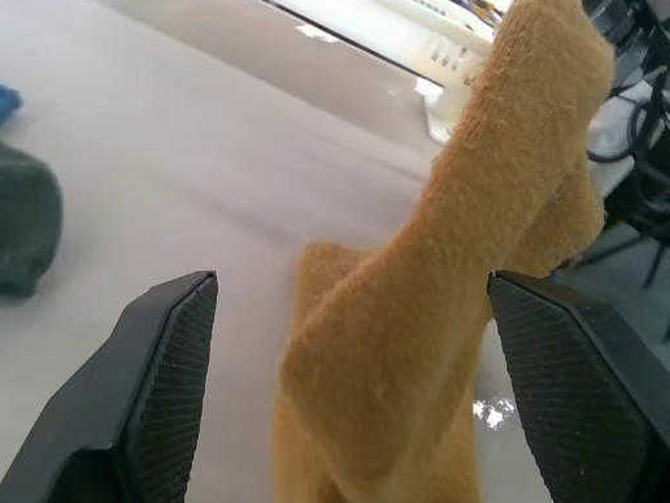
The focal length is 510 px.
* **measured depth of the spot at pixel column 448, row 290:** 0.10 m
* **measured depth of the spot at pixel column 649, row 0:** 0.18 m
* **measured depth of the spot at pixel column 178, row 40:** 0.41 m
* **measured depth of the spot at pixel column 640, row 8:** 0.18 m
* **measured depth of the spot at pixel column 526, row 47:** 0.11 m
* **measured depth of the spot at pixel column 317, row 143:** 0.36 m
